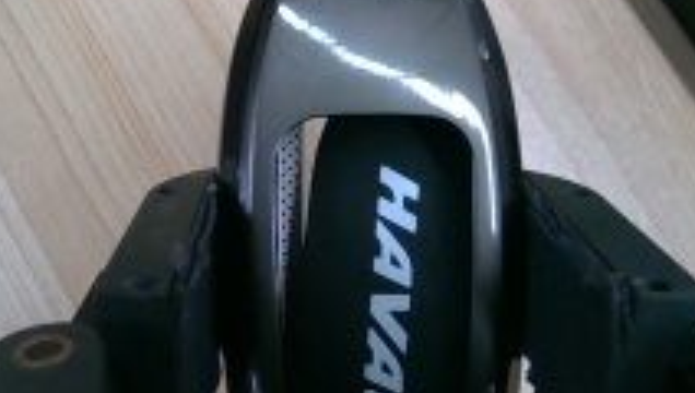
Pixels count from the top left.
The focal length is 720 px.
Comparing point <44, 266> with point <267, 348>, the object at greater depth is point <44, 266>.
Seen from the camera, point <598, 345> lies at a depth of 0.075 meters.
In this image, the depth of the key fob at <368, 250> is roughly 0.089 meters.
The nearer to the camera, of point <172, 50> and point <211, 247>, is point <211, 247>.
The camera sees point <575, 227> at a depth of 0.085 meters.
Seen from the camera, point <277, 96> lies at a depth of 0.089 meters.
